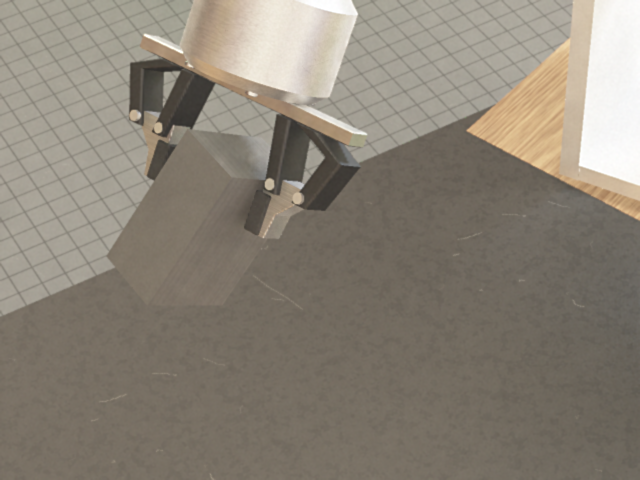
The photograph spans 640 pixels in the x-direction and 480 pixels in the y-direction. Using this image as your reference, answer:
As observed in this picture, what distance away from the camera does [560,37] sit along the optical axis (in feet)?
7.89

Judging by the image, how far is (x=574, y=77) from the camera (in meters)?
1.17

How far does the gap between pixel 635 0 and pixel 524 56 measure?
1174mm

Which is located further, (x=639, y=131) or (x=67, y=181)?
(x=67, y=181)

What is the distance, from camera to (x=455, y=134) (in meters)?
1.27

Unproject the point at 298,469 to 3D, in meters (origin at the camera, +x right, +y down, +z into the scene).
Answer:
(-0.013, 0.136, 1.074)

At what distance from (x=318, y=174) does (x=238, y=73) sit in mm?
49

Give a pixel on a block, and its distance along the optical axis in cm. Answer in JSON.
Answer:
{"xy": [195, 222], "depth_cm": 71.2}

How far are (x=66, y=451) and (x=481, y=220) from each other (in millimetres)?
320

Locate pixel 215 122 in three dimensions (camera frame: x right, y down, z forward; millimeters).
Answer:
(-133, -150, 2313)

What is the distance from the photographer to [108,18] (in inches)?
97.07

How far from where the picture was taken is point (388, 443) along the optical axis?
3.561 feet

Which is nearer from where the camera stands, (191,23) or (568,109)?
(191,23)

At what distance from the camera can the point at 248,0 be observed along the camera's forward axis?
2.266 feet

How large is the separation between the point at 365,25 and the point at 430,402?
1.39 metres

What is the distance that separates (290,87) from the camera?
70.0cm

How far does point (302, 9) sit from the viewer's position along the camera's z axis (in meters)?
0.69

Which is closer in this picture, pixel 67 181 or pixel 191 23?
pixel 191 23
